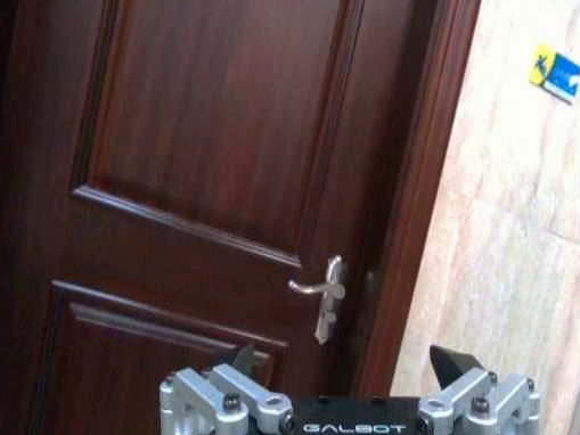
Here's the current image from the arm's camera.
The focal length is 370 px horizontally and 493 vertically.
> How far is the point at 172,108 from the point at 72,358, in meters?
~0.376 m
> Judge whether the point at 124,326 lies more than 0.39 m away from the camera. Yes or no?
yes
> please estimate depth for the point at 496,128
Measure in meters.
~0.697 m
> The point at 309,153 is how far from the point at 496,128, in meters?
~0.371 m
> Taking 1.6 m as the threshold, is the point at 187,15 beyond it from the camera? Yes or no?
no
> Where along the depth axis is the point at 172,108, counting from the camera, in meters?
~0.691 m
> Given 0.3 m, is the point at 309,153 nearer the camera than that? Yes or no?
no
